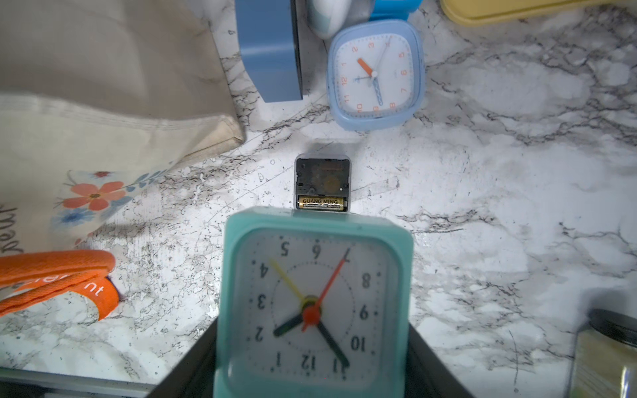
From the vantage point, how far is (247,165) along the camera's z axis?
0.28 metres

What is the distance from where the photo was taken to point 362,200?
258 millimetres

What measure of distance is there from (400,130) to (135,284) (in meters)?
0.38

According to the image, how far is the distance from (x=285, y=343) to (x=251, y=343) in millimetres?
11

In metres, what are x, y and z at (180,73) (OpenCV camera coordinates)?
(-0.125, -0.107, 0.214)

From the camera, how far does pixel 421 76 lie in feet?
0.71

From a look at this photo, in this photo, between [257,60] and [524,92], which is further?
[524,92]

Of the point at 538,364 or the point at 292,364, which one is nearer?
the point at 292,364

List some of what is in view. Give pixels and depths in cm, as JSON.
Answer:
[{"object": "teal alarm clock", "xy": [314, 292], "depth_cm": 7.4}, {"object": "small battery clock module", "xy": [322, 184], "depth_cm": 23.6}, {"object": "light-blue clock", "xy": [374, 76], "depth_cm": 22.4}]

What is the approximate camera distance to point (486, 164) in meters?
0.24

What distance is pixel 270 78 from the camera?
7.50 inches

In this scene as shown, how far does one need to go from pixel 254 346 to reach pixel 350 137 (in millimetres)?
225

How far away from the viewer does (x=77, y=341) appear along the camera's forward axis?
30.7cm

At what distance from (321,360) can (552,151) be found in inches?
12.37

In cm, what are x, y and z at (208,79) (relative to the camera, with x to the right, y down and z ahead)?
(-11.5, -11.9, 25.1)

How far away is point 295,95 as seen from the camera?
231 mm

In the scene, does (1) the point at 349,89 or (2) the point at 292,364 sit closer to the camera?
(2) the point at 292,364

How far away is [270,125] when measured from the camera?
0.27 metres
